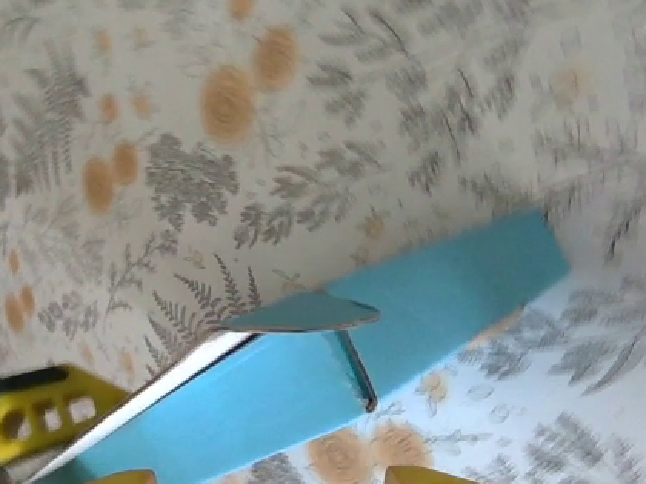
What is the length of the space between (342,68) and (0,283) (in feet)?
1.459

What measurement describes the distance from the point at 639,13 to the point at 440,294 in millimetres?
119

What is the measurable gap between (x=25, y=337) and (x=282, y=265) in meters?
0.350

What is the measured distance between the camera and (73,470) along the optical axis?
0.202m

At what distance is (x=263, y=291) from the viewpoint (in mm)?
327

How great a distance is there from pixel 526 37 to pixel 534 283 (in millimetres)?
90

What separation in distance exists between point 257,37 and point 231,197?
85 mm

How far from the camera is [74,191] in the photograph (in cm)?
43.9

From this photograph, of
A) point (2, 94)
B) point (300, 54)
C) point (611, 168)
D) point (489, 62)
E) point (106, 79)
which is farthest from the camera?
point (2, 94)

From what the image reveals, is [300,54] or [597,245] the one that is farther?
[300,54]

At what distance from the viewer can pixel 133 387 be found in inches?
16.89

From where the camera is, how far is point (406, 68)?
10.03 inches

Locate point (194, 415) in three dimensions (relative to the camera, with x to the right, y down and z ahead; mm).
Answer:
(-33, 45, 151)

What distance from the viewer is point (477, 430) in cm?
25.7

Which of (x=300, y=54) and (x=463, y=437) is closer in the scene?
(x=463, y=437)

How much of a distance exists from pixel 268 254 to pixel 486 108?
13.6 cm

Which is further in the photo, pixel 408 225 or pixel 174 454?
pixel 408 225

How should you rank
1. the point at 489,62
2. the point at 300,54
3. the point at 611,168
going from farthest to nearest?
the point at 300,54 → the point at 489,62 → the point at 611,168

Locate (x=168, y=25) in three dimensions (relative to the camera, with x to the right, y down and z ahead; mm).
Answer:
(-90, -125, 344)

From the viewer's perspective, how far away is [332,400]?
0.124 metres

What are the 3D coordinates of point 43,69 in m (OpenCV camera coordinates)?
(-0.212, -0.131, 0.443)

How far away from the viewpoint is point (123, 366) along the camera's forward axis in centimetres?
43.2

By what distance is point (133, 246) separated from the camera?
1.316 feet
